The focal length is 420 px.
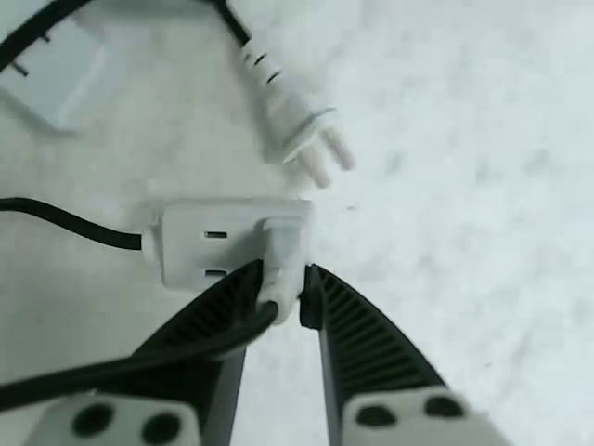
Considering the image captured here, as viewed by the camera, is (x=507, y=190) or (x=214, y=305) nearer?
(x=214, y=305)

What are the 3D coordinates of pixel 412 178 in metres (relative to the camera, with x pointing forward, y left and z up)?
(0.150, -0.043, 0.013)

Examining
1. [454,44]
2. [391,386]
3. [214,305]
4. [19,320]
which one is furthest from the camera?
[19,320]

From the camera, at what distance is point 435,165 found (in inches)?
5.86

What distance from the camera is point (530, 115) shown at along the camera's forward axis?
0.469ft

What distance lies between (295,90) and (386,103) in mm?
32

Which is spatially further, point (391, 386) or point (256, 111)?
point (256, 111)

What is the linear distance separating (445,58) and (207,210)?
0.09 m

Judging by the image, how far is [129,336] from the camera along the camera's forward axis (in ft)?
0.56

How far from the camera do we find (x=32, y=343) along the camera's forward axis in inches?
6.88

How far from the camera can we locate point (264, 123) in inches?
5.84

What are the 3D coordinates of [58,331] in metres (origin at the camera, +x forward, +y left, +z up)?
(0.173, 0.095, -0.047)

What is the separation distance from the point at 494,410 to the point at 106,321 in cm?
15.9

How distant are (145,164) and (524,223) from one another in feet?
0.46

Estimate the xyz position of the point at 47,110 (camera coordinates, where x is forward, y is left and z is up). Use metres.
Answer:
(0.140, 0.081, 0.035)

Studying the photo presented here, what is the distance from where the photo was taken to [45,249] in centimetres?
16.7

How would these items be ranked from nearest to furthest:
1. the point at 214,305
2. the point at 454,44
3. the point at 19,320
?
1. the point at 214,305
2. the point at 454,44
3. the point at 19,320

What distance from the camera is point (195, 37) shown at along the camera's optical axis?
0.473 ft

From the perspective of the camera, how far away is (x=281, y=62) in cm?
14.4

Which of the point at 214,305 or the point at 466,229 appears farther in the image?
the point at 466,229

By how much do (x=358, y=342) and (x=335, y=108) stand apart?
0.08 meters

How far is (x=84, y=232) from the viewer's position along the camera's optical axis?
0.525 feet

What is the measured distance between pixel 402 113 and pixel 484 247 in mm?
57
